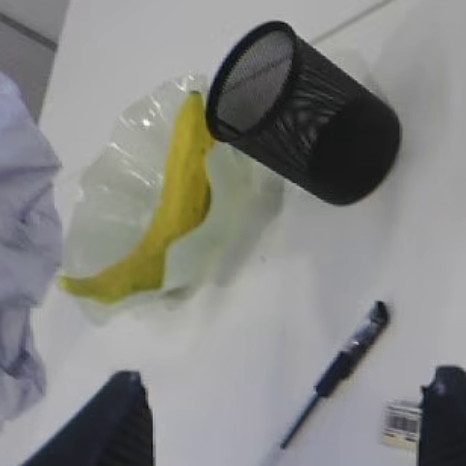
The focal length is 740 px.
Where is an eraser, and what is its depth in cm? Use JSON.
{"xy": [404, 424], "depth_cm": 40.6}
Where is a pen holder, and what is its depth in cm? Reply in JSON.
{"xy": [307, 120], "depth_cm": 44.6}
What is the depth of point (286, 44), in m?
0.48
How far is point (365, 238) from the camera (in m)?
0.49
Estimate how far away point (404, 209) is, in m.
0.47
